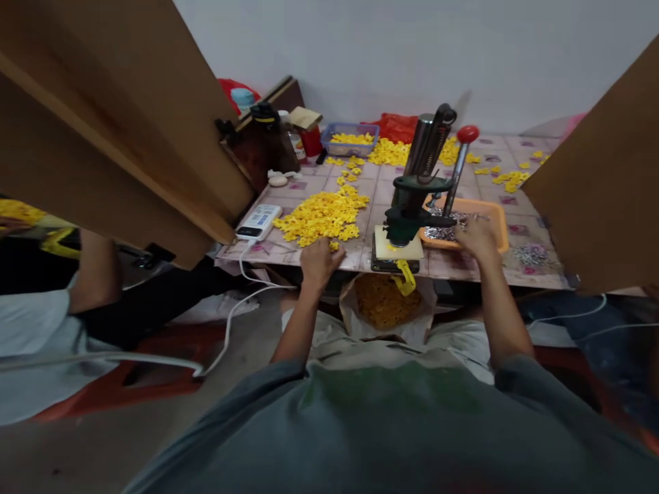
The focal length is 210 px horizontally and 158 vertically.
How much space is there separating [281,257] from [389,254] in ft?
0.888

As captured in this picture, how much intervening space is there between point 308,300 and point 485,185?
2.451ft

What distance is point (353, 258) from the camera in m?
0.541

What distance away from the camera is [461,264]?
1.615ft

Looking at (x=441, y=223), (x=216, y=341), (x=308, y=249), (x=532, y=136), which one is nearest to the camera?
(x=441, y=223)

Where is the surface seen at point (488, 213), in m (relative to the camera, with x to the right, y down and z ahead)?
(0.450, -0.125, 0.539)

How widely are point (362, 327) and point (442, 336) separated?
0.821 feet

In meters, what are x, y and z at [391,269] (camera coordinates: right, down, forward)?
(0.149, 0.071, 0.497)

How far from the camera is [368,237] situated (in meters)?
0.573

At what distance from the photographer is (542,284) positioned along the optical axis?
0.440 metres

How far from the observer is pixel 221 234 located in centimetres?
58.8

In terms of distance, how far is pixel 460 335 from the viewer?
0.563m

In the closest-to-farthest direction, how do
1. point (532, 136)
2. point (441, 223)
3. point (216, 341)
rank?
point (441, 223) < point (532, 136) < point (216, 341)

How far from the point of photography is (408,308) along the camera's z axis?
0.900 m

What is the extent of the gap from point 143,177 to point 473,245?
61.1cm

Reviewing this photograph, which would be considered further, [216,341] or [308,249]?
[216,341]

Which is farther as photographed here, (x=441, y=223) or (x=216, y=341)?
(x=216, y=341)

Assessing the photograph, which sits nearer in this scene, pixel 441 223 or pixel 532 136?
pixel 441 223

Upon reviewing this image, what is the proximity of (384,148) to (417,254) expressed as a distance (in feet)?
1.989

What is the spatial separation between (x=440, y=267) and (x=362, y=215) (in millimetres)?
290

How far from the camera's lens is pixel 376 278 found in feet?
3.221

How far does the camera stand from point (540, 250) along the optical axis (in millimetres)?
483

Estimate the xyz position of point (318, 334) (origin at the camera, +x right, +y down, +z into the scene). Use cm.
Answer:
(-2.6, 31.7, 60.5)
